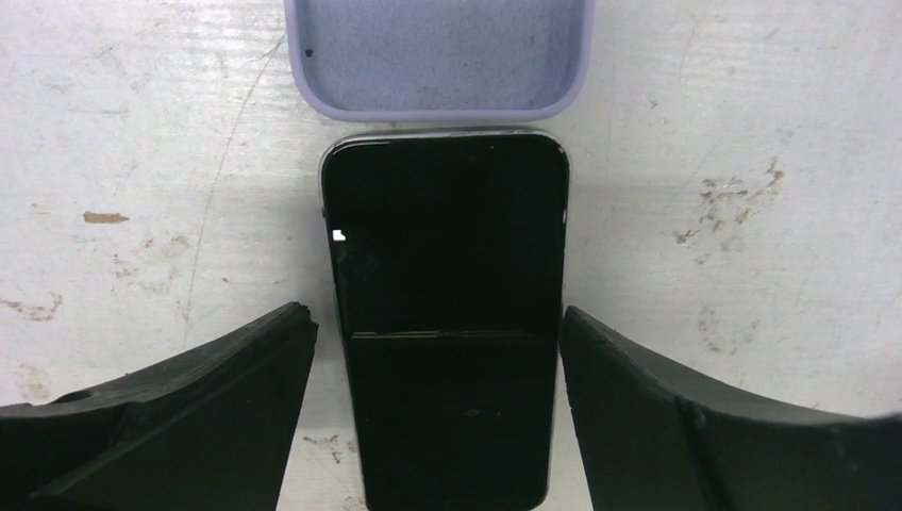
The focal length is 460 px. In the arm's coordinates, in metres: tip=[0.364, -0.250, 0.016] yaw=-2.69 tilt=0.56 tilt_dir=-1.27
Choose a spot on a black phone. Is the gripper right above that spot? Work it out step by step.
Black phone: at (445, 319)
Spot straight below the gripper: (432, 313)
Gap right in the picture ≈ 0.004 m
Gap up in the picture ≈ -0.002 m
Picture right, in the arm's axes = (cos(yaw), sin(yaw)) = (cos(-2.69), sin(-2.69)) = (-0.900, -0.436)
Picture up, in the arm's axes = (-sin(yaw), cos(yaw)) = (0.436, -0.900)
Move = gap right × picture right + gap up × picture up = 0.004 × (-0.900, -0.436) + (-0.002) × (0.436, -0.900) = (-0.004, 0.000) m
Target = tip + move = (0.364, -0.250) + (-0.004, 0.000) = (0.360, -0.250) m
Length of the move = √((-0.004)² + 0.000²) = 0.004 m
Lined up (within 0.02 m)? 0.004 < 0.02, so yes
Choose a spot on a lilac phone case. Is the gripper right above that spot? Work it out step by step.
Lilac phone case: at (436, 53)
Spot straight below the gripper: (432, 313)
Gap right in the picture ≈ 0.002 m
Gap up in the picture ≈ 0.077 m
Picture right, in the arm's axes = (cos(yaw), sin(yaw)) = (cos(-2.69), sin(-2.69)) = (-0.900, -0.436)
Picture up, in the arm's axes = (-sin(yaw), cos(yaw)) = (0.436, -0.900)
Move = gap right × picture right + gap up × picture up = 0.002 × (-0.900, -0.436) + 0.077 × (0.436, -0.900) = (0.032, -0.070) m
Target = tip + move = (0.364, -0.250) + (0.032, -0.070) = (0.396, -0.320) m
Length of the move = √(0.032² + (-0.070)²) = 0.077 m
Lined up (within 0.02 m)? 0.077 ≥ 0.02, so no
